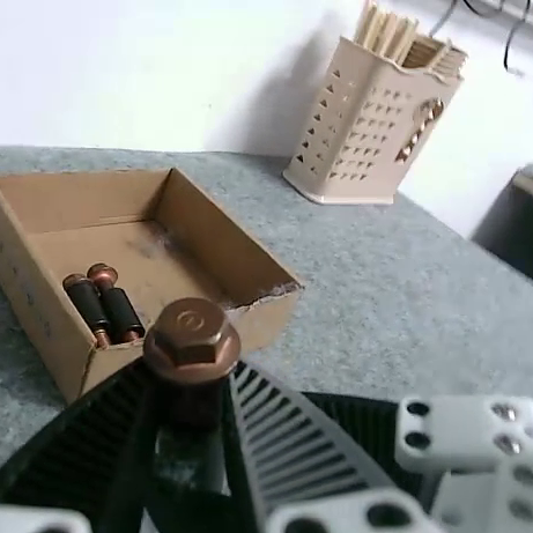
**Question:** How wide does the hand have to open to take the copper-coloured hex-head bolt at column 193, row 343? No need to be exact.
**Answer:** 2 centimeters.

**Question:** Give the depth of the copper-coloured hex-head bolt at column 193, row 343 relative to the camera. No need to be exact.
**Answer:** 11 centimeters.

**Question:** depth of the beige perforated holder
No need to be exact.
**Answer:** 56 centimeters.

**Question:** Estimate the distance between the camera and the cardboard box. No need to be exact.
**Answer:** 38 centimeters.

